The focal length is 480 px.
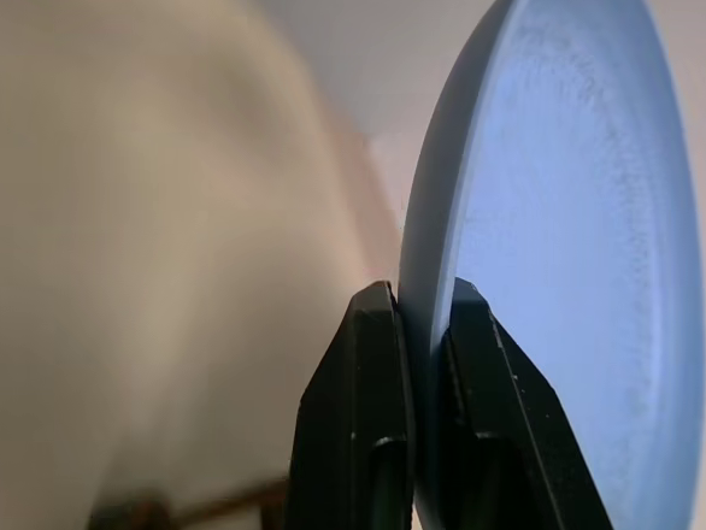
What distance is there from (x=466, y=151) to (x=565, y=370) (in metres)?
0.114

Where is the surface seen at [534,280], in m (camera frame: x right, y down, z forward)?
(0.055, 0.005, 0.144)

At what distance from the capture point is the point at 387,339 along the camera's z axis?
7.0cm

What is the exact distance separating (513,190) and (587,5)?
61mm

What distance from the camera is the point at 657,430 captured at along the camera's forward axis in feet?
0.640

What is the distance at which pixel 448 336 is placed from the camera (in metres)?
0.070

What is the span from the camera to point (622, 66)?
164mm

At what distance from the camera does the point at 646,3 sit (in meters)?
0.154

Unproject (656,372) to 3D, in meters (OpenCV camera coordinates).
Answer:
(0.131, 0.047, 0.202)

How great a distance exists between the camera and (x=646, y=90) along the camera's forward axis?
0.573ft

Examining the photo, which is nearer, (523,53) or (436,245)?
(436,245)

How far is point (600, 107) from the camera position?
0.165m

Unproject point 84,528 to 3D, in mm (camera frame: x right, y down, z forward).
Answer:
(-96, 94, 168)

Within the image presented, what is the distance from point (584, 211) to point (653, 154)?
0.172 feet

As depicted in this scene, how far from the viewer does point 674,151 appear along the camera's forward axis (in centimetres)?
19.4

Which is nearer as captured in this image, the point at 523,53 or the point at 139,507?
the point at 523,53

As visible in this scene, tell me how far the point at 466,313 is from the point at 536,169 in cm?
8.8

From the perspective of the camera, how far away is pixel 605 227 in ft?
0.586

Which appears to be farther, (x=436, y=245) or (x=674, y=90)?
(x=674, y=90)

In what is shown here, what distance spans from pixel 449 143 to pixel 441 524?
0.191 feet

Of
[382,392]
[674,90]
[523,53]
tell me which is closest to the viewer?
[382,392]

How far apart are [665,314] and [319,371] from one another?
0.661ft

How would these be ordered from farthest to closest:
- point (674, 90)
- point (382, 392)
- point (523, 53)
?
point (674, 90) > point (523, 53) > point (382, 392)
